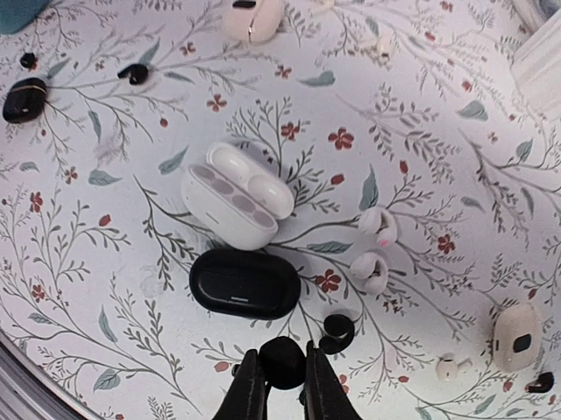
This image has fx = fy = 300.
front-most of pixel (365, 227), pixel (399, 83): pixel (365, 227)
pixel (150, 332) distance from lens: 18.1cm
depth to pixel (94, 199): 19.6cm
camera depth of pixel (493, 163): 19.6cm
